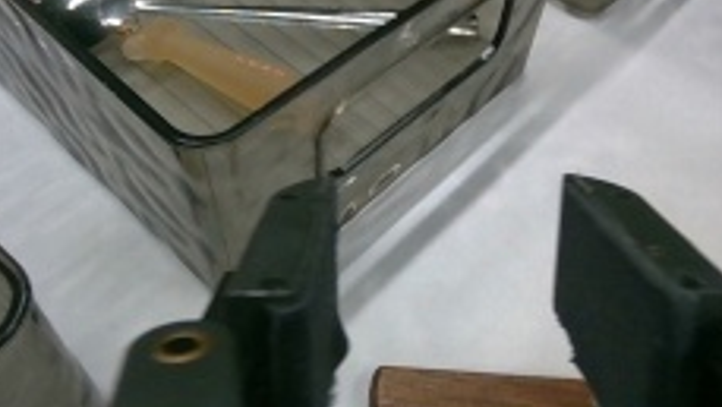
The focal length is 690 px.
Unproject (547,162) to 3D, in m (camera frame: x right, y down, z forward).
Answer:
(0.067, -0.015, 0.243)

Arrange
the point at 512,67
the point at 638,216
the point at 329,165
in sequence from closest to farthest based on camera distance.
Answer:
the point at 638,216 → the point at 329,165 → the point at 512,67

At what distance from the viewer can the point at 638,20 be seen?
0.29m

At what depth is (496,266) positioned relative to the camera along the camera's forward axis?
0.712ft

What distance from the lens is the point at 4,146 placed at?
0.24 metres

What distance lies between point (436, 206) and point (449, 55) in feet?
0.17

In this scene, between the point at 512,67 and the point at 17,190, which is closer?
the point at 17,190

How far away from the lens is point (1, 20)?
0.20 meters

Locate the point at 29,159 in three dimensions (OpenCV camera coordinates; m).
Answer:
(-0.112, -0.015, 0.237)

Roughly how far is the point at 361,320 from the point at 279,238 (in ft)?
0.41

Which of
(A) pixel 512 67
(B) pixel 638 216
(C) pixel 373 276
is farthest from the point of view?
(A) pixel 512 67

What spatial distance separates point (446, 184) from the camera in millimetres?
235

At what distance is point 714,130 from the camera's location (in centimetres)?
25.3

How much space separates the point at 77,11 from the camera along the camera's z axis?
0.25 metres

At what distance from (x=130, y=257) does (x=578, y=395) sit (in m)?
0.14

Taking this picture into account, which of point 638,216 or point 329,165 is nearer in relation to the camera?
point 638,216

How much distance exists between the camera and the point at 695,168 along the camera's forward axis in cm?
24.2

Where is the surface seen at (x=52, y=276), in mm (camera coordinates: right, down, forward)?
(-93, 22, 212)

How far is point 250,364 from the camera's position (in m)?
0.07

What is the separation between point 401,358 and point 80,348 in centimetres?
9.1

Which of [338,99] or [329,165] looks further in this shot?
[329,165]

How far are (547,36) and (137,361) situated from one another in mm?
250

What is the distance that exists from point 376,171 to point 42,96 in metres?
0.11
